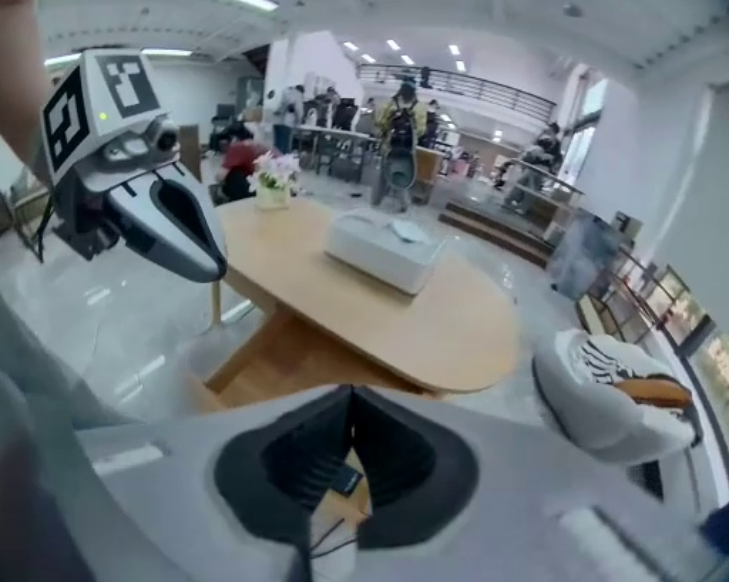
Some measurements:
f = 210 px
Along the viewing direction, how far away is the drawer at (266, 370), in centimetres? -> 42.8 centimetres
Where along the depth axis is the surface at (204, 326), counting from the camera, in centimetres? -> 82.4 centimetres
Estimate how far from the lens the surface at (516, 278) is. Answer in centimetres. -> 186.1 centimetres
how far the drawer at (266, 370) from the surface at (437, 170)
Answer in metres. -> 3.318 metres
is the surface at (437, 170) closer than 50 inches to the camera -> no
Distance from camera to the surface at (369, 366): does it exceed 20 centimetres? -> yes
